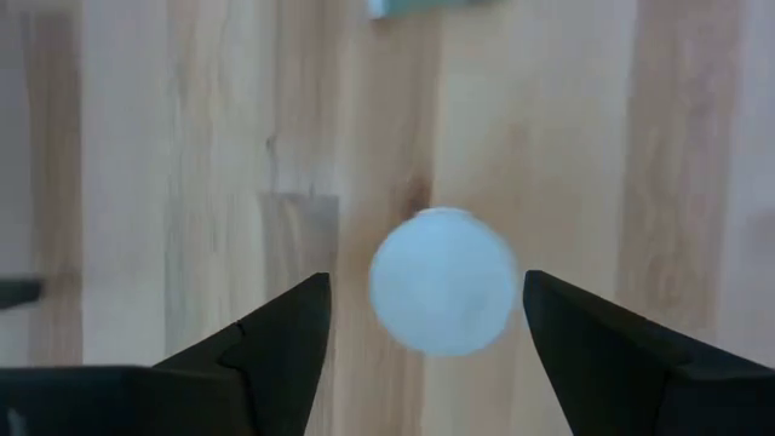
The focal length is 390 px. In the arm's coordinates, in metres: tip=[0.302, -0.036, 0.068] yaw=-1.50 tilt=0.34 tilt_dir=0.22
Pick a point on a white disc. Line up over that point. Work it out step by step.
White disc: pixel (445, 288)
Spot straight below the gripper: (426, 284)
Error right in the image ≈ 0.005 m
Error up in the image ≈ -0.001 m
Image right, in the arm's axes = (cos(yaw), sin(yaw)) = (cos(-1.50), sin(-1.50)) = (0.071, -0.997)
Image up, in the arm's axes = (-sin(yaw), cos(yaw)) = (0.997, 0.071)
Move = error right · image right + error up · image up = 0.005 · (0.071, -0.997) + (-0.001) · (0.997, 0.071) = (-0.001, -0.005) m
Goal = tip + move = (0.302, -0.036) + (-0.001, -0.005) = (0.301, -0.041) m
Distance to move = √((-0.001)² + (-0.005)²) = 0.005 m
Lined up to begin with (within 0.02 m)? 0.005 < 0.02, so yes
